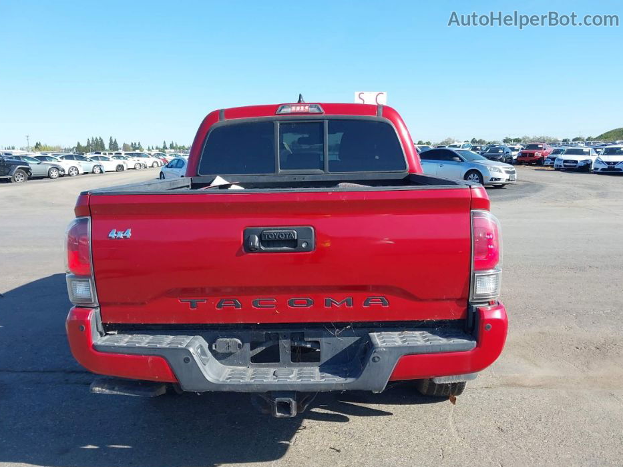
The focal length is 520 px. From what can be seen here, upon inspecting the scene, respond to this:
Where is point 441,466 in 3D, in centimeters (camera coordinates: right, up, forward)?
(78, -141, 315)

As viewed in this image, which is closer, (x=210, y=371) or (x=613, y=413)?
(x=210, y=371)

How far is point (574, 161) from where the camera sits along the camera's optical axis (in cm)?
3330

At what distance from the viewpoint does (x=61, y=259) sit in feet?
29.6

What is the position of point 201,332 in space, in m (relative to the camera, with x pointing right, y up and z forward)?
(-0.63, -0.57, 3.00)

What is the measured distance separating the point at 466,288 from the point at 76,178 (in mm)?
36305

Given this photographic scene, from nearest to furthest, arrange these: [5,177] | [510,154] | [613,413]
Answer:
[613,413] → [5,177] → [510,154]

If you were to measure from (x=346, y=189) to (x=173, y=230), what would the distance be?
964 mm

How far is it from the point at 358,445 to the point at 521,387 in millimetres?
1605

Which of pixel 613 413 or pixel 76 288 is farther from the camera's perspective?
pixel 613 413

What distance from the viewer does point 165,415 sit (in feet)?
12.6

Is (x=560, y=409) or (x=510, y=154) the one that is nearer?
(x=560, y=409)

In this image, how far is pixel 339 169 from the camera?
471cm

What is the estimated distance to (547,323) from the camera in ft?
18.6

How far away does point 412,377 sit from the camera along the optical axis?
9.62 ft

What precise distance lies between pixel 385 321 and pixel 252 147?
2.38 metres

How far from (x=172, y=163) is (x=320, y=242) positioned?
23.0 meters

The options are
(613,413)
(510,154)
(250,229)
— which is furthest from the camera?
(510,154)

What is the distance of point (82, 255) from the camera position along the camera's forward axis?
9.37 feet

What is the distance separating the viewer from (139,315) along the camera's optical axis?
117 inches

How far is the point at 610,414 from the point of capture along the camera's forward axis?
12.4 feet

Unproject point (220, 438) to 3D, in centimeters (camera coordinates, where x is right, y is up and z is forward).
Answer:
(-61, -138, 348)

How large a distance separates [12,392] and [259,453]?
2.25 meters
